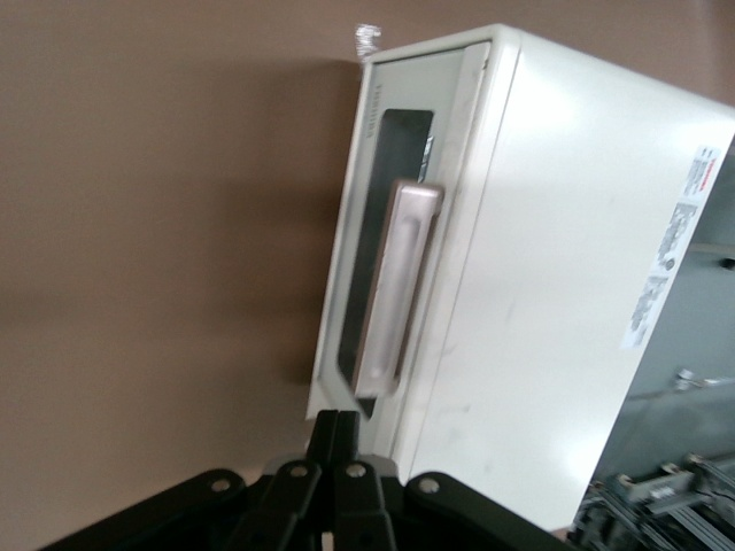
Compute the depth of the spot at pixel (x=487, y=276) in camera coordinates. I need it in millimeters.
253
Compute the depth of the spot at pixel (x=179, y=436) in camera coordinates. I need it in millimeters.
440
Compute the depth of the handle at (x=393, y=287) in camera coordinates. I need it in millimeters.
253
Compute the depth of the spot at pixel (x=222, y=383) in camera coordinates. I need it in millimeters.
439
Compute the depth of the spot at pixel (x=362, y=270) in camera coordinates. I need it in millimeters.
351
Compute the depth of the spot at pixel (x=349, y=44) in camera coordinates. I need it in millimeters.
381
